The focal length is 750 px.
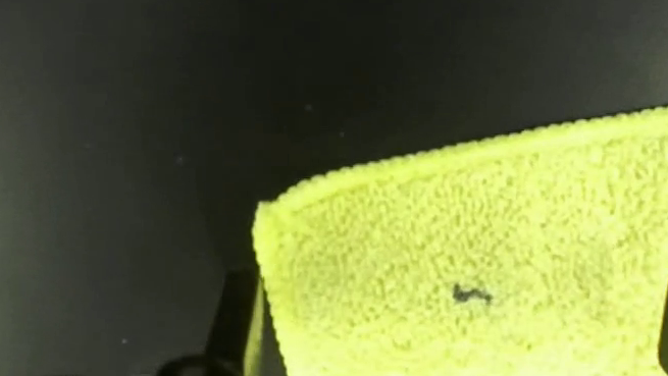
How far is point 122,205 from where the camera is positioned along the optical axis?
168mm

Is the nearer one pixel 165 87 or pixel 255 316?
pixel 255 316

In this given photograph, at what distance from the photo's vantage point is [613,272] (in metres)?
0.17

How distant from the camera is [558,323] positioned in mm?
176

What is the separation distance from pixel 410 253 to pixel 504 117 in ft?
0.12

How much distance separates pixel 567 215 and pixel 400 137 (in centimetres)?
4.2

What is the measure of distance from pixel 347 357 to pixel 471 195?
0.156 ft

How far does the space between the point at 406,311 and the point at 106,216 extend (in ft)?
0.24

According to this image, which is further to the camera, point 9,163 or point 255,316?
point 9,163

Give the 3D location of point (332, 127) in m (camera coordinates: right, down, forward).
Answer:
(0.000, -0.013, 0.167)

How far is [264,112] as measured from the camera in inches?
6.50

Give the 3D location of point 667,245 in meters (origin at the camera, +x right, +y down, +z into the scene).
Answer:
(0.077, 0.013, 0.174)

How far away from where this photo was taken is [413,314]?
174 mm

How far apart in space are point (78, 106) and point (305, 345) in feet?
0.24

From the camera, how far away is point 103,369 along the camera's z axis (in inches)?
6.95

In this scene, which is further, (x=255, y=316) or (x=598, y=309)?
(x=598, y=309)

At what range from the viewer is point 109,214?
16.8 cm

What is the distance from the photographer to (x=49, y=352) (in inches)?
6.88

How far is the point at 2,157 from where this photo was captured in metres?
0.16

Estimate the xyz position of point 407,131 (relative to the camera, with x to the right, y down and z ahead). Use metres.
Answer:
(0.016, -0.013, 0.168)

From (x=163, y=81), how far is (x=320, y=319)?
0.06 metres
